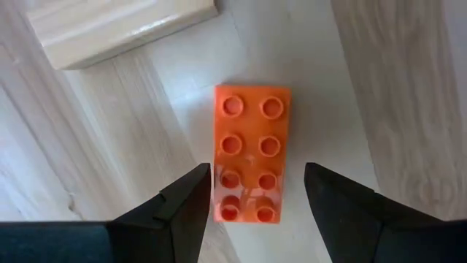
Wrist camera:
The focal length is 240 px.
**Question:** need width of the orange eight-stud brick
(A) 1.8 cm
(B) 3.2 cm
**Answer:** B

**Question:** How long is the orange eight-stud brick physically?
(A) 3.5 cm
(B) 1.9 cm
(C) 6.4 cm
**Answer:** C

